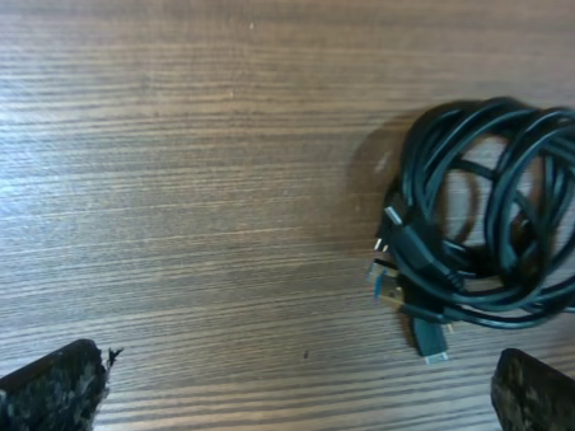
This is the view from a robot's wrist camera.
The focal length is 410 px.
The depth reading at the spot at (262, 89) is 195 millimetres.
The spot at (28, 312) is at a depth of 185 millimetres.
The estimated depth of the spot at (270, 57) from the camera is 195 millimetres.
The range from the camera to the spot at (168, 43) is 187 millimetres.
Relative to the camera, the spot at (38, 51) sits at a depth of 178 millimetres.
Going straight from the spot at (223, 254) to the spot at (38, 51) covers 118 millimetres.
